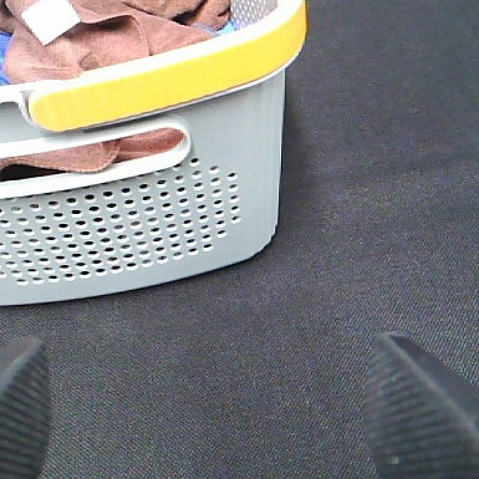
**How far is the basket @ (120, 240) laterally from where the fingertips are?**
0.050 metres to the left, approximately.

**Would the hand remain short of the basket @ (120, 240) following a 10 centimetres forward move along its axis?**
Yes

